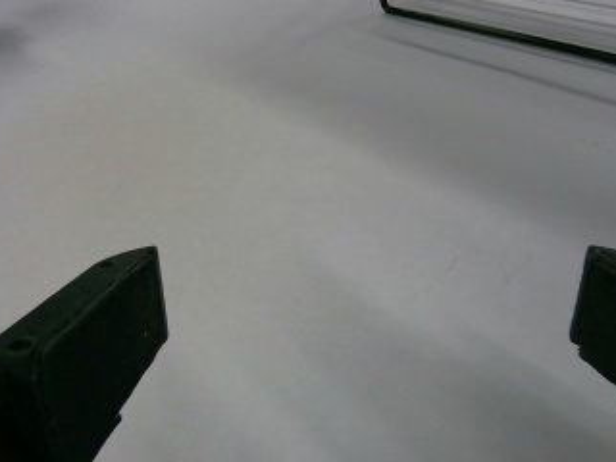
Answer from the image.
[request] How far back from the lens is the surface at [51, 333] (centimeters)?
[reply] About 6.1 cm from the camera.
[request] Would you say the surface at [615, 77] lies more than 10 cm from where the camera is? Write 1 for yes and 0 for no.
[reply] 1
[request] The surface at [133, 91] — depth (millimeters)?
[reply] 272 mm, roughly.
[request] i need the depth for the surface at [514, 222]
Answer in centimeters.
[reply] Roughly 15.1 cm from the viewpoint.
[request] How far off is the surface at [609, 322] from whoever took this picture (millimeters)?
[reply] The surface at [609, 322] sits about 76 mm away.
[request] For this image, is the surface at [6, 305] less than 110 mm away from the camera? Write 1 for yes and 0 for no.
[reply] 0
